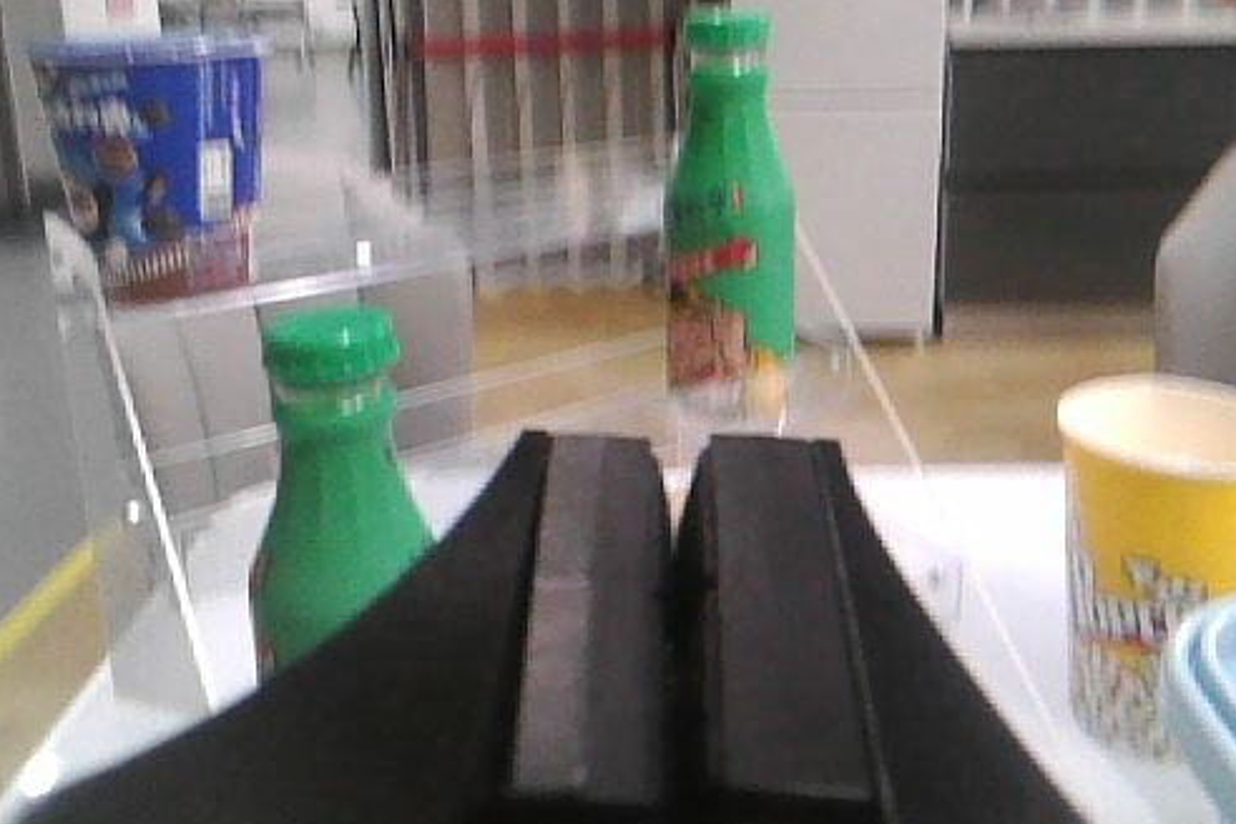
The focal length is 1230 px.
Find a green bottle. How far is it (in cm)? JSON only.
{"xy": [732, 199], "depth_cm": 58.2}
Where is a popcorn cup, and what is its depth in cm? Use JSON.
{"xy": [1176, 476], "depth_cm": 59.6}
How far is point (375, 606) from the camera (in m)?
0.08
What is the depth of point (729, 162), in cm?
58.2
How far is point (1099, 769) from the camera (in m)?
0.65
